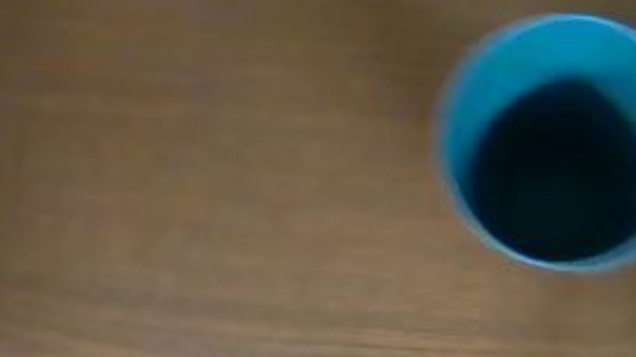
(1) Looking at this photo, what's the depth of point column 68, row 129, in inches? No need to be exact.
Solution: About 20 inches.
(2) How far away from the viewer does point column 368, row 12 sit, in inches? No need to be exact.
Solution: Estimated at 18 inches.
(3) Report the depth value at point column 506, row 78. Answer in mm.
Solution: Point column 506, row 78 sits about 304 millimeters away.
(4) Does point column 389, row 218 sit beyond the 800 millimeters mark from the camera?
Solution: no
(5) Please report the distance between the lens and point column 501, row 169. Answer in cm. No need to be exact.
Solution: 41 centimeters from the camera.
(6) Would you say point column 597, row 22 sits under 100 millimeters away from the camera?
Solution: no
